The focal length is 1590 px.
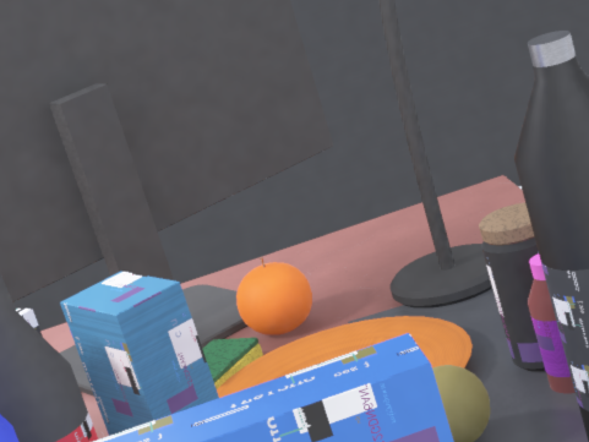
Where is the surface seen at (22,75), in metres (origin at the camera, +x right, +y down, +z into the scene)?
(-0.267, -0.143, 1.571)

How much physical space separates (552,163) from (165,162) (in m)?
0.67

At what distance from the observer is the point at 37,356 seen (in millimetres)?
1101

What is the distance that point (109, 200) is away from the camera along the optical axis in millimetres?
1607

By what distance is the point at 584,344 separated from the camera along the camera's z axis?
44.26 inches

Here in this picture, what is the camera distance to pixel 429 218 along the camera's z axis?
1567 millimetres

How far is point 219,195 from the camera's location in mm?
1711

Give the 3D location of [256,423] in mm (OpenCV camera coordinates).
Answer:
(-23, 122, 957)

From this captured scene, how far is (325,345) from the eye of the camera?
1.50 m

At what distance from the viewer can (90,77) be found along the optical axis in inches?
63.50

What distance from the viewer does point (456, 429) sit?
3.980ft

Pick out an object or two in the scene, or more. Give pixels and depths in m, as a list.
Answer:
- monitor (49,116): 1.591 m
